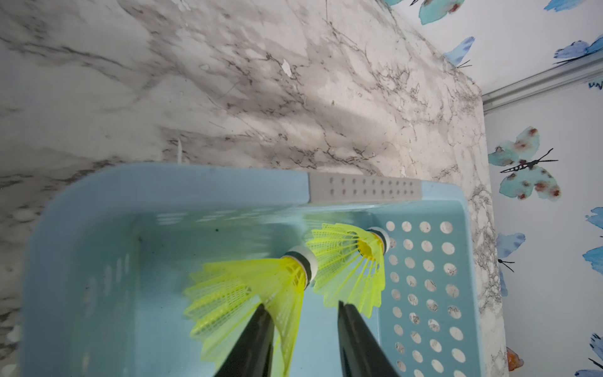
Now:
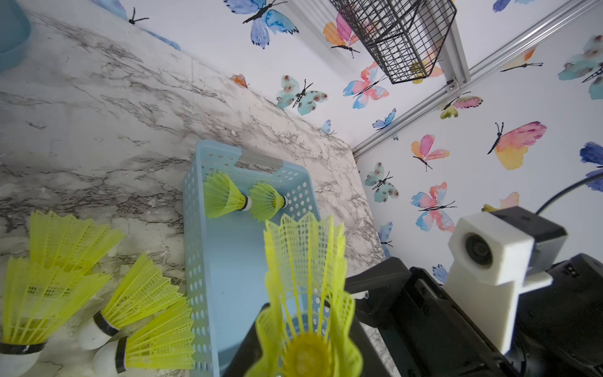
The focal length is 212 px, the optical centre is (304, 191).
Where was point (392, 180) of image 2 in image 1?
[553, 166]
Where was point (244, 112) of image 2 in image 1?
[314, 12]
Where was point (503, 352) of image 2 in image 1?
out of view
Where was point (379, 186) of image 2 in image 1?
[517, 171]
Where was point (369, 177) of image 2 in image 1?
[501, 150]
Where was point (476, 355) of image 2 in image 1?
moved
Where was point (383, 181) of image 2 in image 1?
[531, 164]
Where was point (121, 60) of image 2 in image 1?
out of view
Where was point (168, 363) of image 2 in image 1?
out of view
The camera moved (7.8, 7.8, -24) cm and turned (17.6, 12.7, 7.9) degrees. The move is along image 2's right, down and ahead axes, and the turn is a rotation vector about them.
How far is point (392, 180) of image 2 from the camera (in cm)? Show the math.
In image 1: (553, 166)
Lens distortion: small
Corrected for the turn = (553, 166) rotated by (-17.6, -12.7, -7.9) degrees = (461, 205)
Disparity in x = 461 - 392 = 69 px
Pixels from centre = 461 - 304 = 157 px
Depth = (focal length × move right - pixels from centre × move ahead) / disparity = (212 × 7.8 - 157 × (-24)) / 69 = (1653.6 - (-3768)) / 69 = 5421.6 / 69 = 78.6 cm
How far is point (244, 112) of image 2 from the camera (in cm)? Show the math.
In image 1: (314, 12)
Lens distortion: small, but non-square pixels can throw off triangulation
Depth ≈ 47.8 cm
